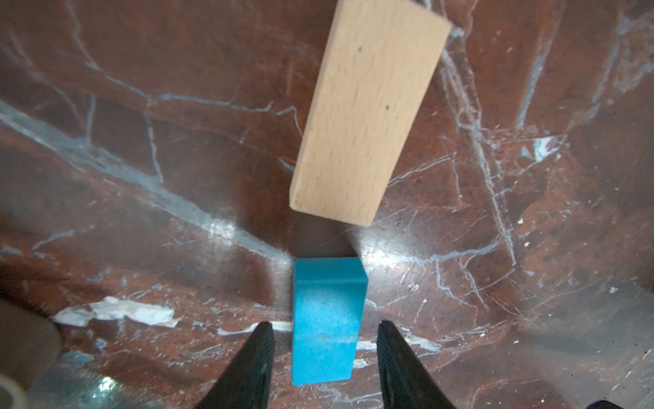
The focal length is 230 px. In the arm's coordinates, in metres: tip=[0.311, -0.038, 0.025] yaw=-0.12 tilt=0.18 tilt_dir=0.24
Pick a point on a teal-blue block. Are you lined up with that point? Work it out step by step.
Teal-blue block: pixel (327, 318)
Where the gripper would land: (325, 330)
Error right in the picture ≈ 0.000 m
Error up in the picture ≈ 0.006 m
Picture right, in the arm's axes = (cos(yaw), sin(yaw)) = (cos(-0.12), sin(-0.12)) = (0.993, -0.120)
Picture up, in the arm's axes = (-sin(yaw), cos(yaw)) = (0.120, 0.993)
Move = error right × picture right + error up × picture up = 0.000 × (0.993, -0.120) + 0.006 × (0.120, 0.993) = (0.001, 0.006) m
Goal = tip + move = (0.311, -0.038) + (0.001, 0.006) = (0.312, -0.032) m
Length of the move = √(0.001² + 0.006²) = 0.006 m
Lined up (within 0.02 m)? 0.006 < 0.02, so yes
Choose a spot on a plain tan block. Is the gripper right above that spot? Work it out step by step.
Plain tan block: pixel (368, 109)
Where the gripper would land: (325, 330)
Error right in the picture ≈ 0.011 m
Error up in the picture ≈ 0.081 m
Picture right, in the arm's axes = (cos(yaw), sin(yaw)) = (cos(-0.12), sin(-0.12)) = (0.993, -0.120)
Picture up, in the arm's axes = (-sin(yaw), cos(yaw)) = (0.120, 0.993)
Move = error right × picture right + error up × picture up = 0.011 × (0.993, -0.120) + 0.081 × (0.120, 0.993) = (0.021, 0.079) m
Goal = tip + move = (0.311, -0.038) + (0.021, 0.079) = (0.332, 0.041) m
Length of the move = √(0.021² + 0.079²) = 0.082 m
Lined up (within 0.02 m)? 0.082 ≥ 0.02, so no
